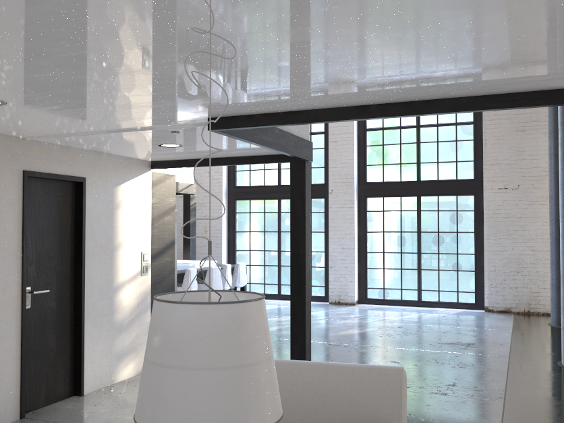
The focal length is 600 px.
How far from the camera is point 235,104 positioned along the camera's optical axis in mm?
3586

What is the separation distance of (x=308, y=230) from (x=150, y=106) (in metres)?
2.54

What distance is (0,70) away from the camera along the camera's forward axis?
2802mm

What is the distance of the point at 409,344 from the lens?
26.3 ft

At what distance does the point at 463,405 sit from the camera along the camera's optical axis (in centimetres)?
524

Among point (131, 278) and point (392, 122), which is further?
point (392, 122)

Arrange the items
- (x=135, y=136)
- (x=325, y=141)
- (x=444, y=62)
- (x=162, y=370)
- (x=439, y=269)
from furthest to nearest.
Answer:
1. (x=325, y=141)
2. (x=439, y=269)
3. (x=135, y=136)
4. (x=444, y=62)
5. (x=162, y=370)

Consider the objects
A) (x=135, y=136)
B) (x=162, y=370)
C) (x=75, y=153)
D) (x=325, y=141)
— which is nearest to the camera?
(x=162, y=370)

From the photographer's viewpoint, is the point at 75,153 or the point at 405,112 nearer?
the point at 405,112

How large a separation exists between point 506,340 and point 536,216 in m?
3.44

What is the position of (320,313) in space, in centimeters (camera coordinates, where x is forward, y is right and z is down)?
(1097, 70, 187)

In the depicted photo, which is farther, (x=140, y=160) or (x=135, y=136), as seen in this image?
(x=140, y=160)

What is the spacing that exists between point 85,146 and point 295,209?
2.03m

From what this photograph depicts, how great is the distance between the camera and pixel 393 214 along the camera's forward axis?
40.1ft

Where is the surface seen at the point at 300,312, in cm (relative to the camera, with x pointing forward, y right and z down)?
(573, 18, 97)

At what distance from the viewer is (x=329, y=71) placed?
2860mm

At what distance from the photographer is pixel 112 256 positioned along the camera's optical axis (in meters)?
5.91

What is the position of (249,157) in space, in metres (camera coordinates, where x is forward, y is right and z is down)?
(6.11, -0.34, -0.55)

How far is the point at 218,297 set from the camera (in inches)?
75.8

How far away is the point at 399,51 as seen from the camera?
254 centimetres

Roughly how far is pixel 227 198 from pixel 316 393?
34.5 feet

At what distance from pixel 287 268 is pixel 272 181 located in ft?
6.38

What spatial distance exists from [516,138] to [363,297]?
14.0 feet
